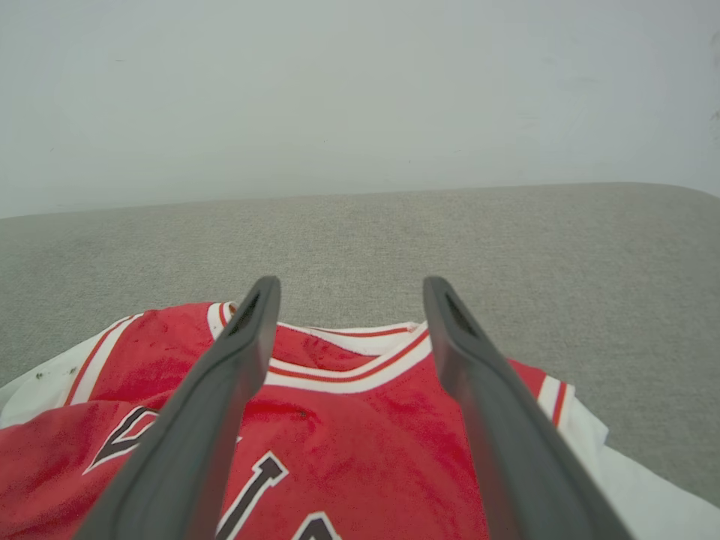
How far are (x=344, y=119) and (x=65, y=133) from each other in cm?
47.6

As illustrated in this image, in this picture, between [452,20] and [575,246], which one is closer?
[575,246]

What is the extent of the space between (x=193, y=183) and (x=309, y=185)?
20.6 cm

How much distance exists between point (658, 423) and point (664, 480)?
0.032m

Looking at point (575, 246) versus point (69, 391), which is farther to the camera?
point (575, 246)

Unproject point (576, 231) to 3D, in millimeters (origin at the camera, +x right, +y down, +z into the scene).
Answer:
(193, -35, 333)

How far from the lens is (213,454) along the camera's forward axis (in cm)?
6.4

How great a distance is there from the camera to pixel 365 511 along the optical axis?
152 millimetres

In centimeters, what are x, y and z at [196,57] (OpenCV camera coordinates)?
(-22.9, -29.9, 49.8)

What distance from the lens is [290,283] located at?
303mm

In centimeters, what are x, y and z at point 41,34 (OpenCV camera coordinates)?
(-46.3, -34.4, 49.0)

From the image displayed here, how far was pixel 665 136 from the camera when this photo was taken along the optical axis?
523mm

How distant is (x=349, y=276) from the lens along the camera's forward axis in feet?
0.998

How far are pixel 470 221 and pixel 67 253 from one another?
0.428 meters

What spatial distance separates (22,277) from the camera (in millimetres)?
353

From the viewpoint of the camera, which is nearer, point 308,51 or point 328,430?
point 328,430

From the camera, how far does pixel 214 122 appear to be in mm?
554

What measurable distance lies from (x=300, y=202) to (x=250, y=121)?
0.675 feet

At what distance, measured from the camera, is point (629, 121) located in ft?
1.689

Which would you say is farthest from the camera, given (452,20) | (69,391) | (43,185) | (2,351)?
(43,185)

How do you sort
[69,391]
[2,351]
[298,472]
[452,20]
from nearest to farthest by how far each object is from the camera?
1. [298,472]
2. [69,391]
3. [2,351]
4. [452,20]

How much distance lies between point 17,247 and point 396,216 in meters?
0.451

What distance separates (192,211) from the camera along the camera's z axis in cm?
44.2
